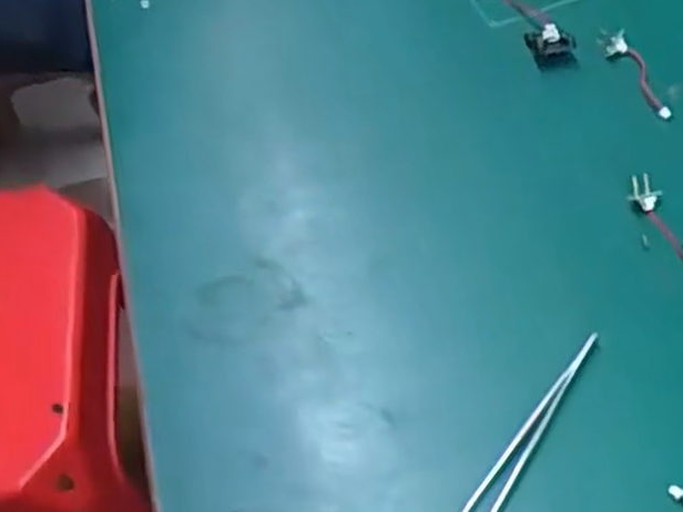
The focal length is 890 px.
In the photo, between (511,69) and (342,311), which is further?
(511,69)

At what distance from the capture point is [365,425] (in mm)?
354

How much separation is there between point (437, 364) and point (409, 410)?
2.4 cm

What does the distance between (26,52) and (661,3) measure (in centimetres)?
69.9

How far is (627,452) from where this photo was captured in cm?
33.2

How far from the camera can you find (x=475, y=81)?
489 millimetres

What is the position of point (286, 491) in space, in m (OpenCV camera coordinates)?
(-0.021, 0.090, 0.339)

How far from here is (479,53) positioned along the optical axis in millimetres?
496

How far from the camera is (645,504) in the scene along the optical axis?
1.050ft

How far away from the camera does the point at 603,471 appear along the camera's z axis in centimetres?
32.8

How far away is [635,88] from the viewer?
446mm

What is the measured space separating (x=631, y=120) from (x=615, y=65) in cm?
3.9

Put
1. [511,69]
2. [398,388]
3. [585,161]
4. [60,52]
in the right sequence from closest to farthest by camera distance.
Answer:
[398,388] → [585,161] → [511,69] → [60,52]

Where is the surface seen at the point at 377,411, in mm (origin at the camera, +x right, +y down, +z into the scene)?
(15, 63, 357)

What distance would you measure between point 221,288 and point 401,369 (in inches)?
3.56

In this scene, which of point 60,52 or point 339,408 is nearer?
point 339,408

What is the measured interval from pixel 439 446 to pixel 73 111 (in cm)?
138.6

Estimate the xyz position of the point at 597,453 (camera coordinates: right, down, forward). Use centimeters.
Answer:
(9.7, 7.5, 33.3)

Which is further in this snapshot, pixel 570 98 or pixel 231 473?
pixel 570 98

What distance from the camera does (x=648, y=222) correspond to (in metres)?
0.40

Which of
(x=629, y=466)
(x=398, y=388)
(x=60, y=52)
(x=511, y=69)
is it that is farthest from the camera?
(x=60, y=52)

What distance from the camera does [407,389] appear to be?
1.186 feet

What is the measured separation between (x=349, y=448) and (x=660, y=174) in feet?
0.64
